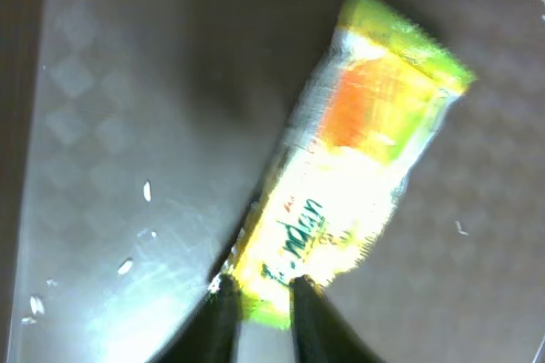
Input: how far till the fingertips are even with the yellow-green snack wrapper near (388, 81)
I need it in cm. Tell me briefly.
Output: 5.5 centimetres ahead.
Input: Which one, up or down in the camera frame, makes the tool point straight at the yellow-green snack wrapper near (388, 81)? Answer in a sentence.
Output: That's a move up.
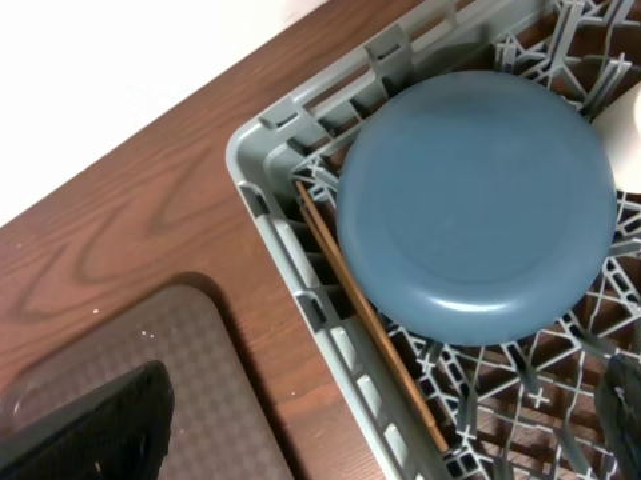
Input: how far till the fingertips are even with the light-blue bowl near (478, 195)
I need it in cm. Tell me briefly.
Output: 18.7 centimetres ahead.
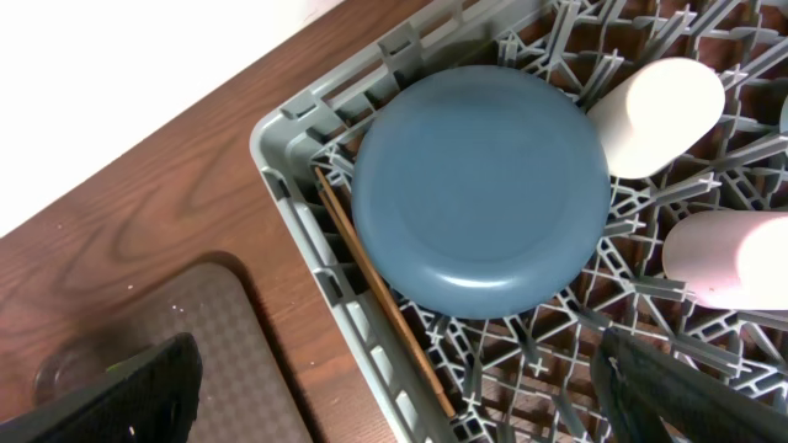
Input: how far till the fingertips are even with the pink cup near (727, 245)
I need it in cm. Tell me briefly.
Output: 15.1 centimetres ahead.
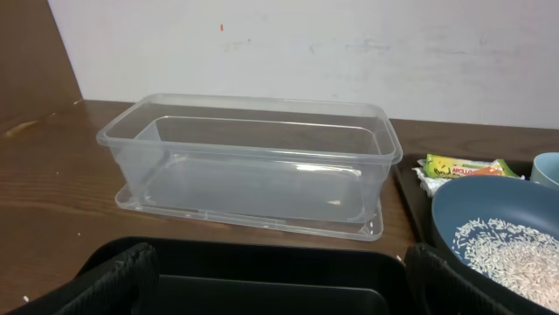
Input: how far till the fingertips are even with the black tray near (416, 200)
I need it in cm. Tell me briefly.
Output: 23.1 centimetres ahead.
